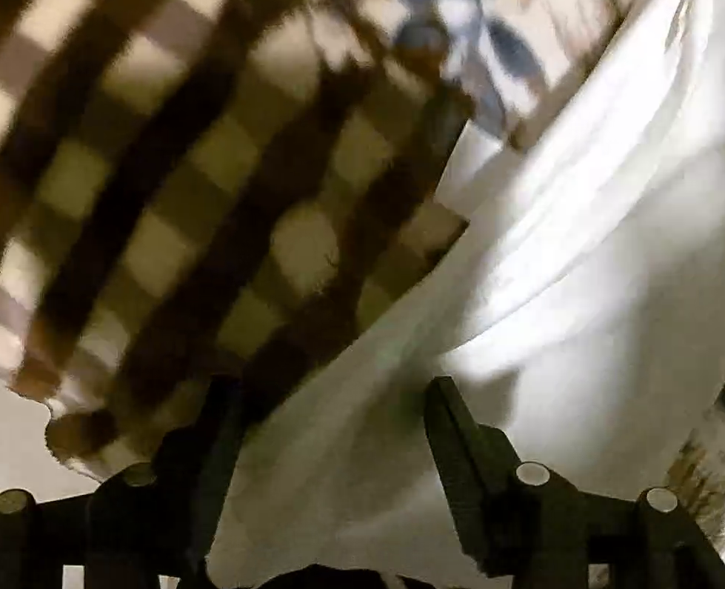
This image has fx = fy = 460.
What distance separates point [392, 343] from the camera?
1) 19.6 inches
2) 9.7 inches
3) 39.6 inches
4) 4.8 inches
4
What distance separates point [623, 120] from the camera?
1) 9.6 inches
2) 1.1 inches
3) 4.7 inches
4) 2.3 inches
3
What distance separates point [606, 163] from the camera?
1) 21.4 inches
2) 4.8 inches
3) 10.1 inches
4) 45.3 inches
2
